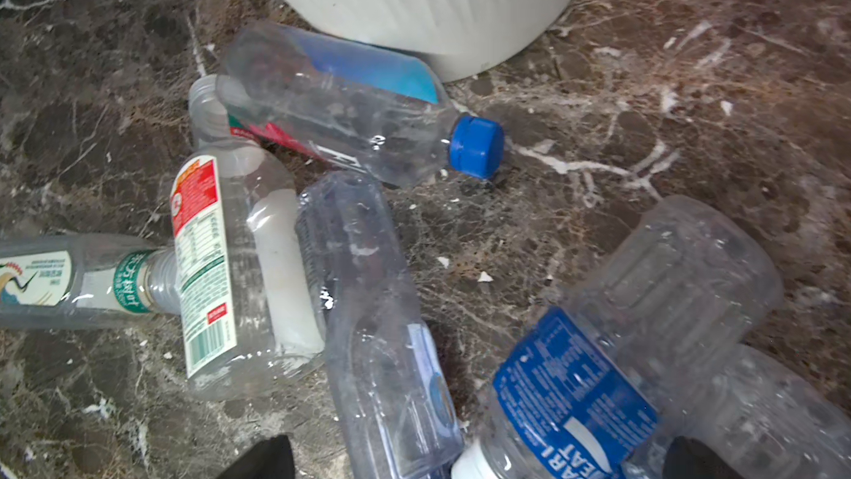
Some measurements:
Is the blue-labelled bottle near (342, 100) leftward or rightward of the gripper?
left

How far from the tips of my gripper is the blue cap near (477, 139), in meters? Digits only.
0.154

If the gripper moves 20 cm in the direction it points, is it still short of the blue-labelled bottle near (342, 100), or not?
no

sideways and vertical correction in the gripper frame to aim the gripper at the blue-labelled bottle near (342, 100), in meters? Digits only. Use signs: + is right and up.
(-0.069, 0.043)

